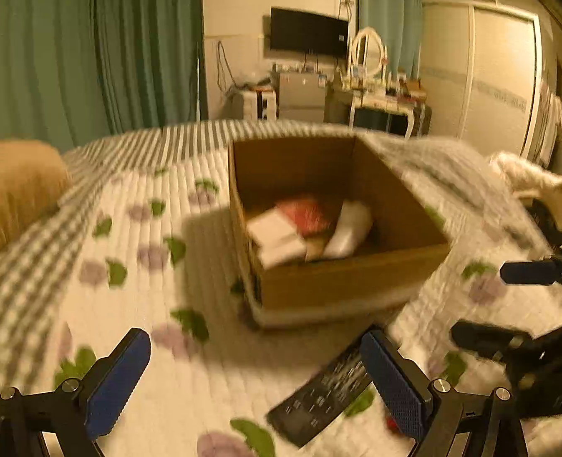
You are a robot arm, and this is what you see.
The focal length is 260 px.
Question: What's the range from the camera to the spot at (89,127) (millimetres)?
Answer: 1416 mm

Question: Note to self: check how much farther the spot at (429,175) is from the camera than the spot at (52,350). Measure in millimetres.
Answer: 290 mm

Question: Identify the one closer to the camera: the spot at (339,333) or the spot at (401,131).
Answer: The spot at (339,333)

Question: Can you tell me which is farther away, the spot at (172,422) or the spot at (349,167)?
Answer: The spot at (349,167)

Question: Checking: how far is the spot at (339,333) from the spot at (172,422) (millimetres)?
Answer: 183 mm

